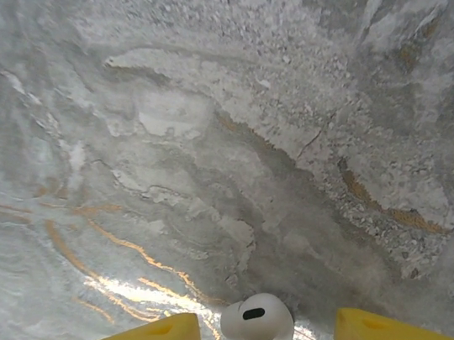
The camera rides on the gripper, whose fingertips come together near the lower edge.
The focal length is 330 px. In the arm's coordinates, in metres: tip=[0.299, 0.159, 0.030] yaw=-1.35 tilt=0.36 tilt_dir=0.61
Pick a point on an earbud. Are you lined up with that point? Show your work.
Earbud: pixel (261, 319)
Where the gripper would land: (269, 318)
Offset right in the picture ≈ -0.002 m
Offset up in the picture ≈ 0.000 m
Picture right, in the arm's axes = (cos(yaw), sin(yaw)) = (cos(-1.35), sin(-1.35)) = (0.219, -0.976)
Picture up, in the arm's axes = (-sin(yaw), cos(yaw)) = (0.976, 0.219)
Move = offset right × picture right + offset up × picture up = -0.002 × (0.219, -0.976) + 0.000 × (0.976, 0.219) = (0.000, 0.002) m
New position = tip + move = (0.299, 0.159) + (0.000, 0.002) = (0.299, 0.161) m
Distance to move = √(0.000² + 0.002²) = 0.002 m
Lined up (within 0.02 m)? 0.002 < 0.02, so yes
